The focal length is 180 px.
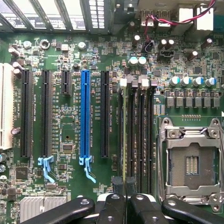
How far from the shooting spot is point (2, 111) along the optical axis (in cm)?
18.4

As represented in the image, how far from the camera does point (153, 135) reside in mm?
199

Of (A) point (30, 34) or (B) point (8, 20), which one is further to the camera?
(A) point (30, 34)

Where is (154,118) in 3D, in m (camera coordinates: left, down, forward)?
(-0.047, 0.007, 0.202)

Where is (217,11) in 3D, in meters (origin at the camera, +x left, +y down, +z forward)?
(-0.110, -0.104, 0.189)

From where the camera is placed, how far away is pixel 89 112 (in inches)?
7.64

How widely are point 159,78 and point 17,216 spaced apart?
8.36 inches

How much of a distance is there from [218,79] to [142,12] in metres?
0.113

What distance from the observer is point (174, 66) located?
20.5cm

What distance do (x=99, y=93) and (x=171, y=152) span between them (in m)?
0.101

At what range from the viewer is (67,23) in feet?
0.605

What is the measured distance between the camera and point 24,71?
0.191 metres

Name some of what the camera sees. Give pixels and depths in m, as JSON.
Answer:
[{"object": "motherboard", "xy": [68, 121], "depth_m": 0.199}, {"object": "processor socket", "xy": [192, 163], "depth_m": 0.199}]

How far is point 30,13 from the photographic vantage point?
172 mm

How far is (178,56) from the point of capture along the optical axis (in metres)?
0.206

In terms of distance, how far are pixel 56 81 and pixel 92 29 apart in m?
0.067
